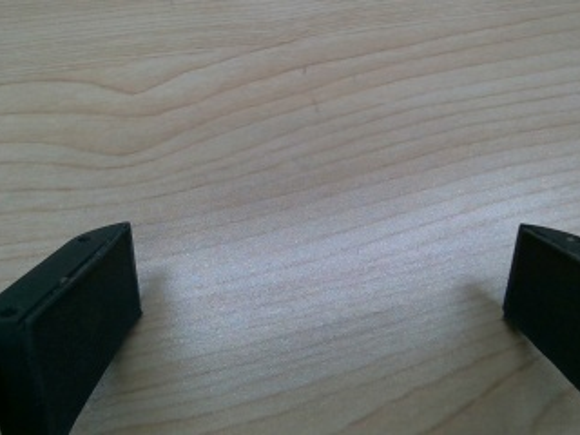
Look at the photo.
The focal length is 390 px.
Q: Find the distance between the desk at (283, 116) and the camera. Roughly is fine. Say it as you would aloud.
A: one hundred twenty-four millimetres
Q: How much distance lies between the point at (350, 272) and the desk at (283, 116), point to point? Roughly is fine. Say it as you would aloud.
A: fifty-four millimetres
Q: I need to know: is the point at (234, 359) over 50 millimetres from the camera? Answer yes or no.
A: yes
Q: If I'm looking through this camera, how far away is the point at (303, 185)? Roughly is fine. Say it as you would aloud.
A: one hundred thirteen millimetres
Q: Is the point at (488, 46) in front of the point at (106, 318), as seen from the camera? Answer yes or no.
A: no
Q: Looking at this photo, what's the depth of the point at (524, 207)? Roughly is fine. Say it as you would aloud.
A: one hundred eleven millimetres
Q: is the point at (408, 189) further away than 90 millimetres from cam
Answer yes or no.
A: yes
